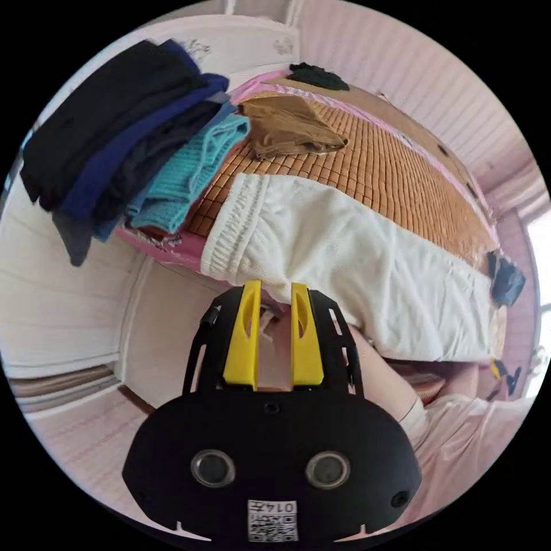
Calculate the distance from the point at x=363, y=191 to the point at x=150, y=200. (Unit: millimetres) Roughly is fine.

approx. 433 millimeters

Which has more distance from the camera: the point at x=363, y=191 or the point at x=193, y=309?

the point at x=193, y=309

What is the true 3D distance from the point at x=193, y=309 to the point at x=158, y=200? (Unit: millimetres) Roughly is fine.

approx. 679 millimeters

What depth does the camera see the point at x=150, y=200 at? (Unit: millimetres) Roughly is fine.

approx. 177 millimeters

Can you tell how far the point at x=298, y=346 is from the camera? (Unit: millimetres) Roughly is fine.

approx. 74 millimeters

How far into the scene is the point at x=158, y=200, counting from the camera? (Unit: millimetres) Roughly is fine.

approx. 178 millimeters

